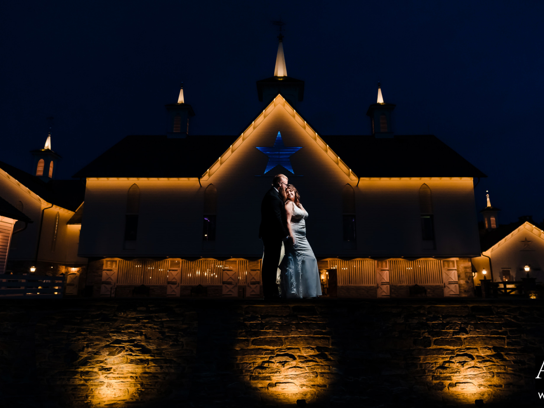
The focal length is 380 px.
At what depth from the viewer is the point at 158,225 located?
2145 centimetres

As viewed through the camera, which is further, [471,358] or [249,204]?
[249,204]

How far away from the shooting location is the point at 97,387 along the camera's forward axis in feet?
26.0

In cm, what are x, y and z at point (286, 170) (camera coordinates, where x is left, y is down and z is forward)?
(-84, -192, 2152)

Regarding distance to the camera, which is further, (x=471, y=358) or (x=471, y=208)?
(x=471, y=208)

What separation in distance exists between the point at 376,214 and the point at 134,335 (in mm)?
15940

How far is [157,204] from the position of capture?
21787 millimetres

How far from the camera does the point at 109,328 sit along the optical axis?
813 cm

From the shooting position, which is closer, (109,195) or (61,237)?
(109,195)

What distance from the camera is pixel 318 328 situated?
7873 mm

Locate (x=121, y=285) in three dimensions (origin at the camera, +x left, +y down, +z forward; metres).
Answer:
(8.39, 4.56, 21.50)

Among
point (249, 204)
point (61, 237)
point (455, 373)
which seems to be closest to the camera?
point (455, 373)

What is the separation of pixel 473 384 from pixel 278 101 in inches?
712

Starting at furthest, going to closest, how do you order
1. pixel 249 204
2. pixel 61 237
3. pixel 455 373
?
pixel 61 237 > pixel 249 204 > pixel 455 373

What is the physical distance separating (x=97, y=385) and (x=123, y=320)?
4.42 ft

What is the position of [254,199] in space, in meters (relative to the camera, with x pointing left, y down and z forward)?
(0.96, -0.27, 21.27)

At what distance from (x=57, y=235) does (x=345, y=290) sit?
789 inches

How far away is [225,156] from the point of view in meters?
21.8

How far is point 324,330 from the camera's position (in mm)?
7858

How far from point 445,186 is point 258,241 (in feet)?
36.8

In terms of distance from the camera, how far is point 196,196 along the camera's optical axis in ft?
71.7

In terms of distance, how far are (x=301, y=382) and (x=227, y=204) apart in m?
14.6

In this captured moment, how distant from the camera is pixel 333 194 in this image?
21.3 metres
